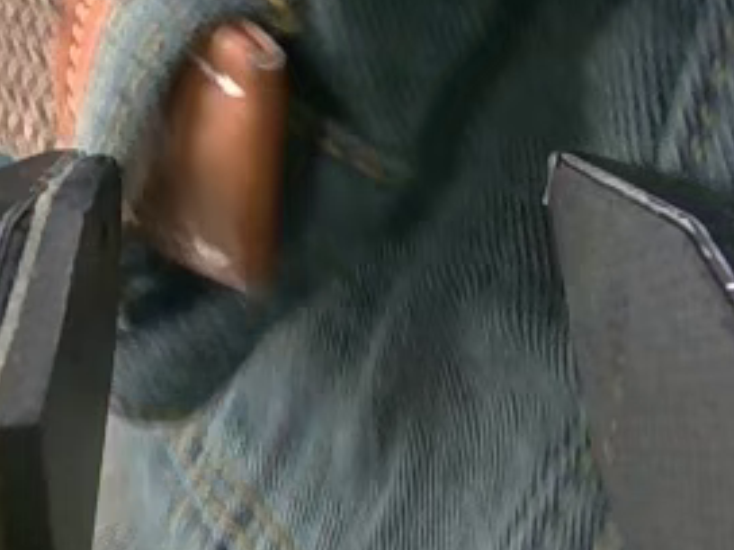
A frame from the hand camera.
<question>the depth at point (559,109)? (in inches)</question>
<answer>4.3 in</answer>
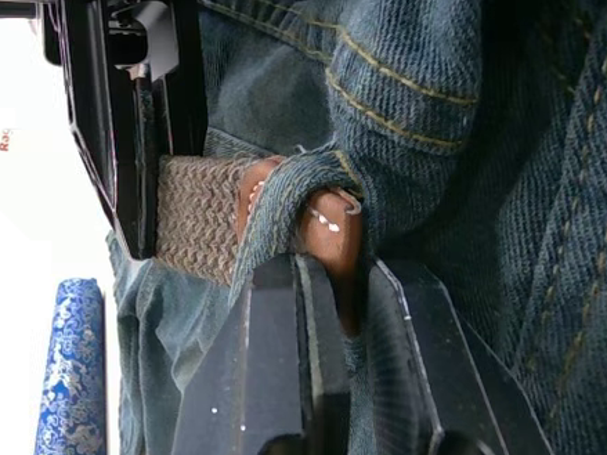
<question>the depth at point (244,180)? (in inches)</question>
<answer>4.8 in</answer>
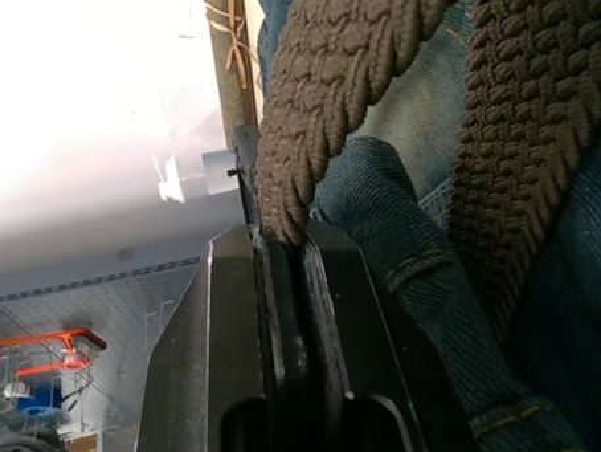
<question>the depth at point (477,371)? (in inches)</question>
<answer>3.4 in</answer>
